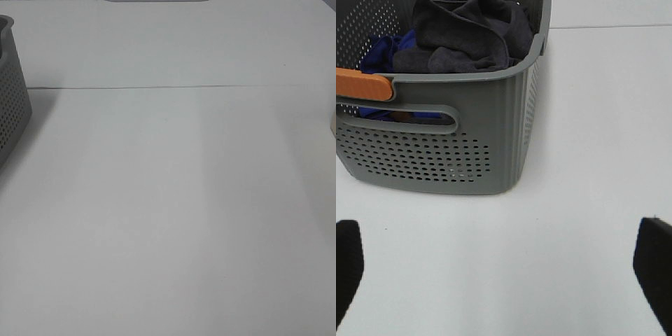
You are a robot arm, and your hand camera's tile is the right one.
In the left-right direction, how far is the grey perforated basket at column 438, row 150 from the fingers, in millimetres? 60 millimeters to the left
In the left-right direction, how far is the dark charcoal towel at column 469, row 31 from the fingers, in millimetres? 33 millimeters to the left
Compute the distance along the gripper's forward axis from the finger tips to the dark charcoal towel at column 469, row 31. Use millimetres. 374 millimeters
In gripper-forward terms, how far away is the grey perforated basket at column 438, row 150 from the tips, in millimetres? 240 millimeters
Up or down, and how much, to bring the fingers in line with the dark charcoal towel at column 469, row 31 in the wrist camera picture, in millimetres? 60 millimeters up
